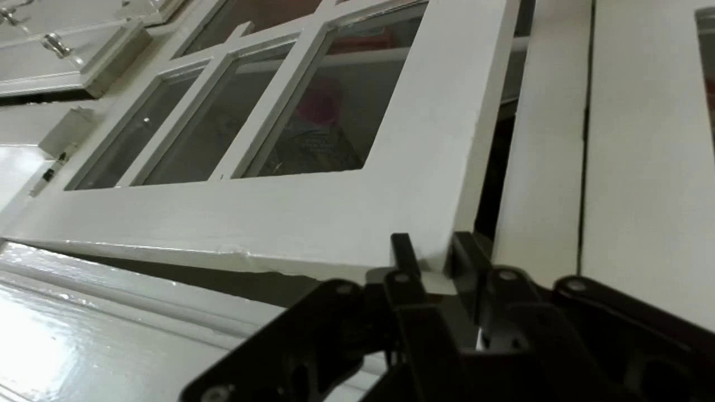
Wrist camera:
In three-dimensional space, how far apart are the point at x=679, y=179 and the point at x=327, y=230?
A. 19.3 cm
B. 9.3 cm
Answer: A. 19.3 cm
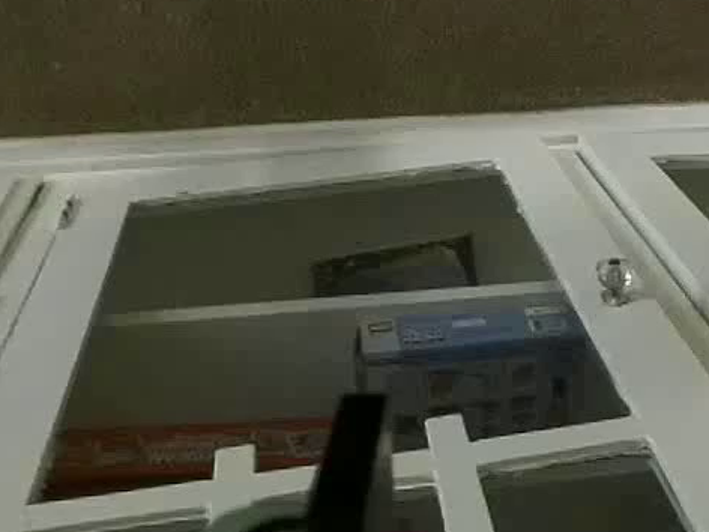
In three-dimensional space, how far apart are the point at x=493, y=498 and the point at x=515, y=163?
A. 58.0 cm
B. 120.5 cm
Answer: A. 58.0 cm
